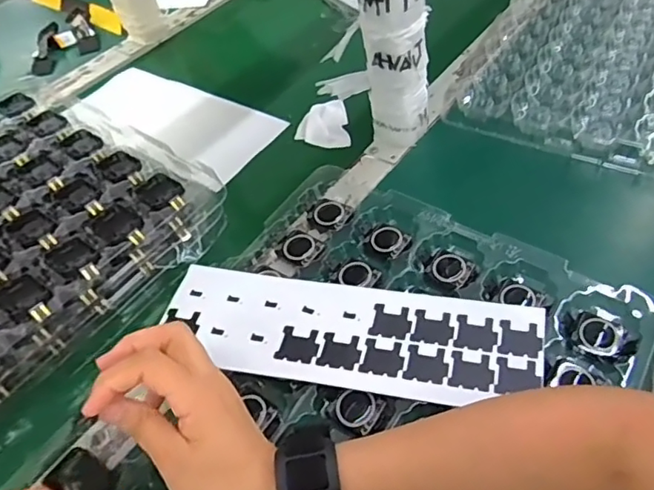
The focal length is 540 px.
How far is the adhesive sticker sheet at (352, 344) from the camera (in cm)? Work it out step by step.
Endpoints: (165, 315), (544, 363)
True size ≈ 29.8 cm
Size in pixels = sqrt((544 - 165)^2 + (363 - 315)^2) = 382 px
Depth = focal length * true size / size in pixels = 540 * 29.8 / 382 = 42.1 cm
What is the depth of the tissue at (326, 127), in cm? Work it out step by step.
Endpoints: (294, 137), (351, 138)
True size ≈ 6.5 cm
Size in pixels = sqrt((351 - 294)^2 + (138 - 137)^2) = 57 px
Depth = focal length * true size / size in pixels = 540 * 6.5 / 57 = 61.6 cm
